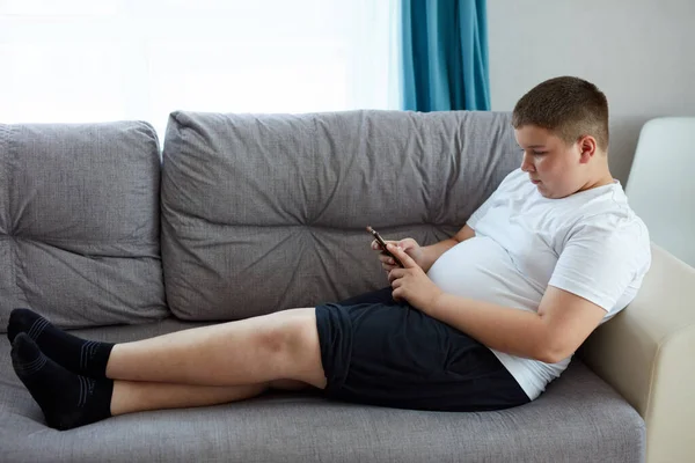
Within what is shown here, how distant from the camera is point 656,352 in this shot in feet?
5.27

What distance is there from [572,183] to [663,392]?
0.48m

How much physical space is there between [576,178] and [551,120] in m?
0.15

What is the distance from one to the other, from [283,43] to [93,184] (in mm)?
819

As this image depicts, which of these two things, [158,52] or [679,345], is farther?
[158,52]

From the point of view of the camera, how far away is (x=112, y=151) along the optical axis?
6.63 ft

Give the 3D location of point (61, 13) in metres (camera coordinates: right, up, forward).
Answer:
(-0.86, 0.66, 2.39)

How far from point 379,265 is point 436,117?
17.5 inches

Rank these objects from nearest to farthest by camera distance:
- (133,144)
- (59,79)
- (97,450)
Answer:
(97,450)
(133,144)
(59,79)

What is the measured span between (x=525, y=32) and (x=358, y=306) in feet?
4.15

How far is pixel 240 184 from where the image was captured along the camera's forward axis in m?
2.03

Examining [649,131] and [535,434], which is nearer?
[535,434]

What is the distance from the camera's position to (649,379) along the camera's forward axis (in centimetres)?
163

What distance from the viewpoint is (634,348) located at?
1680 millimetres

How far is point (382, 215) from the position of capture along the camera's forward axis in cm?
209

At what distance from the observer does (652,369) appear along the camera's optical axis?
162 centimetres

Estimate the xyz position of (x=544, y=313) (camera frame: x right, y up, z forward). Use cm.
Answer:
(40, -17, 162)

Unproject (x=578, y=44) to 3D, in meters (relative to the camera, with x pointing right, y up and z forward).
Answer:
(0.76, 0.62, 2.63)

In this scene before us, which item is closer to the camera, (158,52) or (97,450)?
(97,450)

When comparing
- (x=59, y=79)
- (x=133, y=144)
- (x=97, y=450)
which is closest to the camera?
(x=97, y=450)

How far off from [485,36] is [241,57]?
765 millimetres

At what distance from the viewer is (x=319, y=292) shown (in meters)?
2.08

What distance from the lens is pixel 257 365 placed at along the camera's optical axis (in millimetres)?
1630
